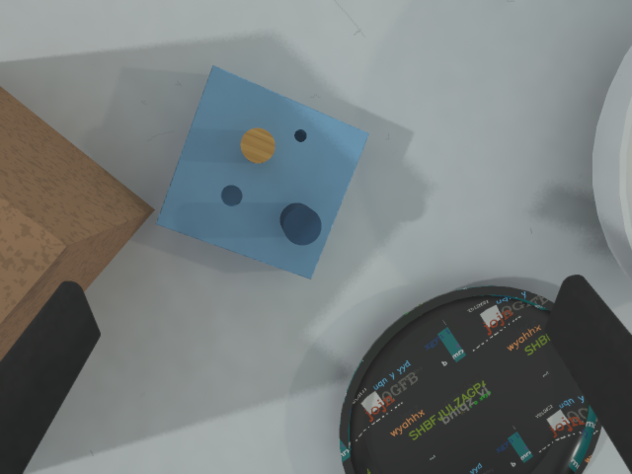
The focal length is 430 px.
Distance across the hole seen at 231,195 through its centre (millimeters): 9
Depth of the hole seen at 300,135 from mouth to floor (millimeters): 10
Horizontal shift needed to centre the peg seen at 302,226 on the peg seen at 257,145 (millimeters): 35
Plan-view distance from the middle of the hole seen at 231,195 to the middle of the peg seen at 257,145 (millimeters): 23
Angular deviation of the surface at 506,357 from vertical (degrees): 90
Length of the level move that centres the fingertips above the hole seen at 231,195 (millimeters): 26
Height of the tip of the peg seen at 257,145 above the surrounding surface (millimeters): 14
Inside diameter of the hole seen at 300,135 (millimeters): 5
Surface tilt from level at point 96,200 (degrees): 90
